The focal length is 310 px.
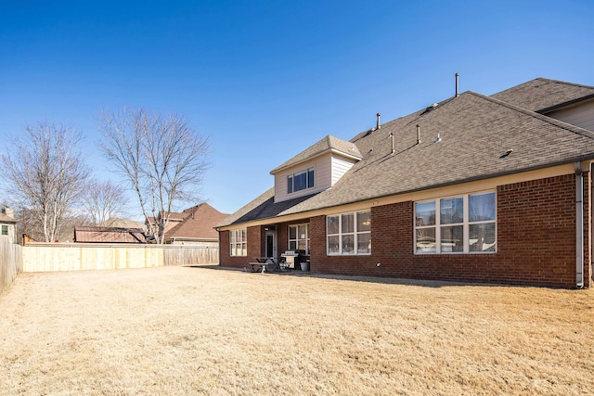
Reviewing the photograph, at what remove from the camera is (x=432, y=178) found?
959 cm

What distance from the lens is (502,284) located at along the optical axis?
24.9 feet

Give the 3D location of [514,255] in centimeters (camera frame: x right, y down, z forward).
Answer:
(525, 139, 759)

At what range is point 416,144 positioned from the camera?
1331cm

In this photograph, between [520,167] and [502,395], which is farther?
[520,167]

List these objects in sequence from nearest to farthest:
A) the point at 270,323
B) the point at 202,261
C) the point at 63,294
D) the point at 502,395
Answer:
the point at 502,395 < the point at 270,323 < the point at 63,294 < the point at 202,261

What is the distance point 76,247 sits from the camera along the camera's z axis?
21.0 m

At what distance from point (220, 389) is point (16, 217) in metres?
46.7

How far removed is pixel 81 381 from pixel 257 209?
17.1 meters

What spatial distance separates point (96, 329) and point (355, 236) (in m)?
9.06

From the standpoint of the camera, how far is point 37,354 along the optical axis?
390 cm

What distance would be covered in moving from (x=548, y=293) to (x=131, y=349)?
23.9 ft

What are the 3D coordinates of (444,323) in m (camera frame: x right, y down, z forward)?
(2.09, 1.78, 4.48)

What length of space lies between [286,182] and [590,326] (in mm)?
15234

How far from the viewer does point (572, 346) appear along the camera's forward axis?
11.4ft

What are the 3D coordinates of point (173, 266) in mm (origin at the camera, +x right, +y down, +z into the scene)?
(-9032, 5006, 22938)

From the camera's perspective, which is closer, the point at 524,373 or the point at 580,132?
the point at 524,373

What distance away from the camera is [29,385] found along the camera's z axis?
305cm

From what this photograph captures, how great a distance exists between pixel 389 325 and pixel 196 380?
2.74 meters

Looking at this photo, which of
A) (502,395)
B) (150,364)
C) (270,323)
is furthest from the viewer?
(270,323)

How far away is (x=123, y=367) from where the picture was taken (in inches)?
134

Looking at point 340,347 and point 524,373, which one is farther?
point 340,347

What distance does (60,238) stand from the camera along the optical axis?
42438mm
